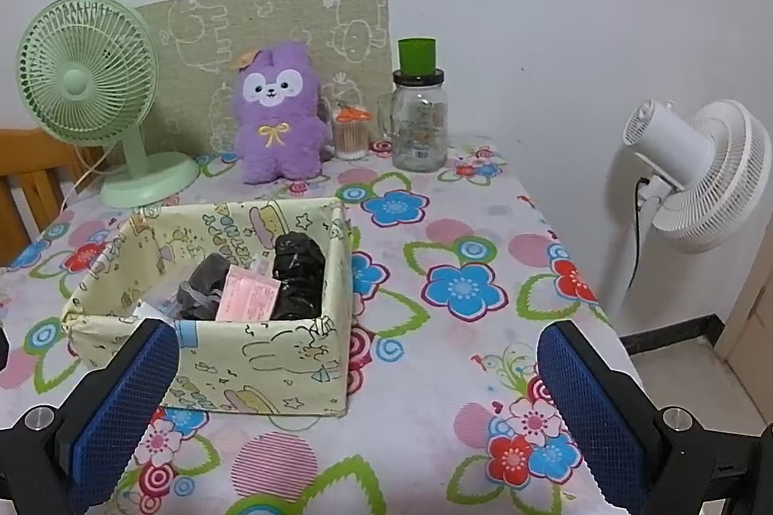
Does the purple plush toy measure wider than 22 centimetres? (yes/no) No.
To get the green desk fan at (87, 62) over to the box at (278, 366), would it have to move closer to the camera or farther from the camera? Closer.
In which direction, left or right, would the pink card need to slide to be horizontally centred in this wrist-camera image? Right.
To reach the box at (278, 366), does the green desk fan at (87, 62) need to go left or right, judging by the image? Right.
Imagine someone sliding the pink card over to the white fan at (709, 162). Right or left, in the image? Right.
